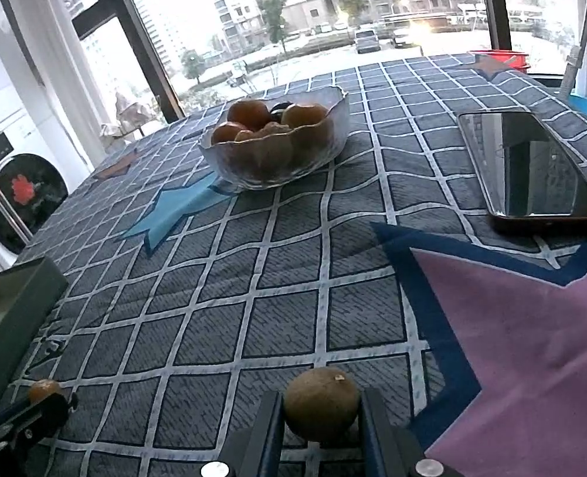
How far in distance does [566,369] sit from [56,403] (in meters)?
0.25

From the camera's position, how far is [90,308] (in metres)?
0.24

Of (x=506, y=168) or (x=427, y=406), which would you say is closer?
(x=427, y=406)

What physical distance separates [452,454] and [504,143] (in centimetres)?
21.7

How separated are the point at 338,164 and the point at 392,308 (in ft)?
0.50

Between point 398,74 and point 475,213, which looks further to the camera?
point 398,74

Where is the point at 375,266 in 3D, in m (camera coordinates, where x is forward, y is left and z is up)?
(0.170, -0.039, -0.013)

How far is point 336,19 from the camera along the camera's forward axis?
1.92 m

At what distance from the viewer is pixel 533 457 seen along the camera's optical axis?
0.261 ft

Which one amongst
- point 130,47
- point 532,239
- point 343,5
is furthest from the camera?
point 343,5

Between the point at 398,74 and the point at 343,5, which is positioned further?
the point at 343,5

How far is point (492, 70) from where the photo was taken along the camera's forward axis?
395 millimetres

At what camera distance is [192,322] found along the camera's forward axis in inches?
7.31

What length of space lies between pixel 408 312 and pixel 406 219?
0.06 metres

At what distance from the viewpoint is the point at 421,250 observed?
162 mm

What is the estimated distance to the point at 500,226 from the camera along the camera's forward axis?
16.5 cm

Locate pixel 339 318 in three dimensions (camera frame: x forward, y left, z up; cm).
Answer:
(15.6, -2.0, -3.5)

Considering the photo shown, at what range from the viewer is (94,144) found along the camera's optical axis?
1674mm

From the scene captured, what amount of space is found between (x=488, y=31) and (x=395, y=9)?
1.838 feet

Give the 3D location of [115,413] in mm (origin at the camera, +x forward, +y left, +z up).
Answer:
(152, 94, -84)

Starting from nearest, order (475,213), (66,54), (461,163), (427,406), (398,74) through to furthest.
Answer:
(427,406), (475,213), (461,163), (398,74), (66,54)

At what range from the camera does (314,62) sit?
6.944 feet

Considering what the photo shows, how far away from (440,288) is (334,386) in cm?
7.3
